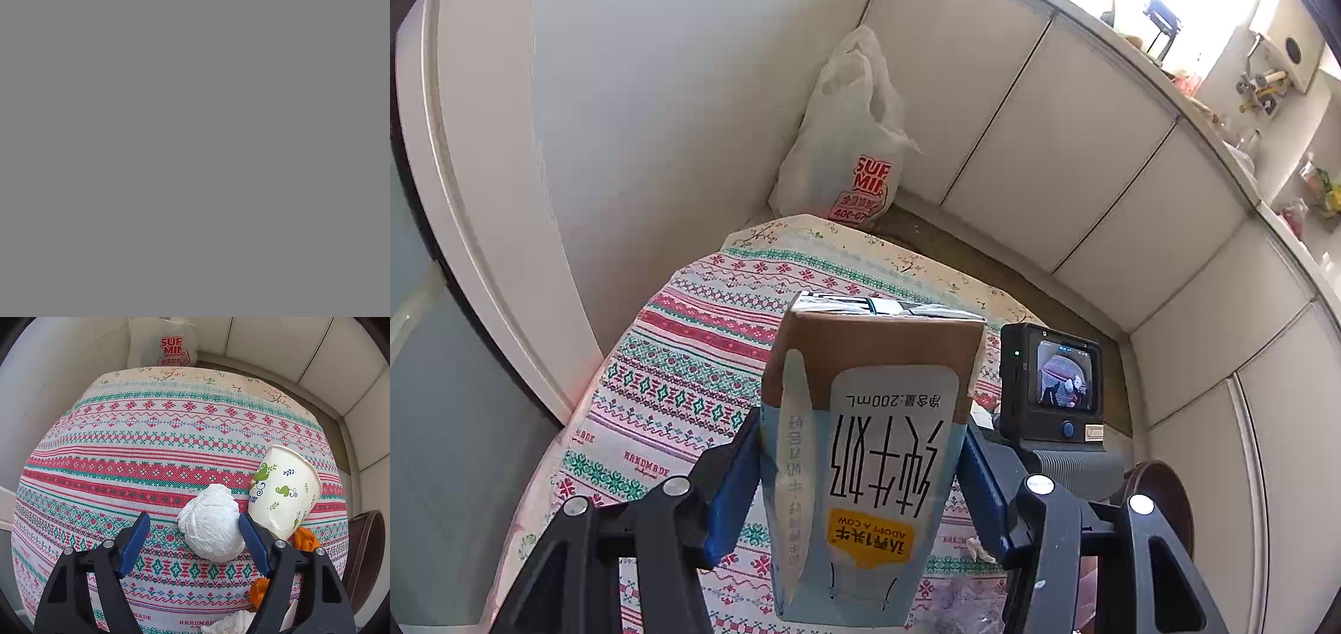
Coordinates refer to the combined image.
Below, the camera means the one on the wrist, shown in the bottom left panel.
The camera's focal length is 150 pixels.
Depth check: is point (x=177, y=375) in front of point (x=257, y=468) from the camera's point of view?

no

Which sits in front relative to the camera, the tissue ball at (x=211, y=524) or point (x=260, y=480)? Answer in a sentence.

It looks like the tissue ball at (x=211, y=524) is nearer.

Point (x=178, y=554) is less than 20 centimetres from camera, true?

yes

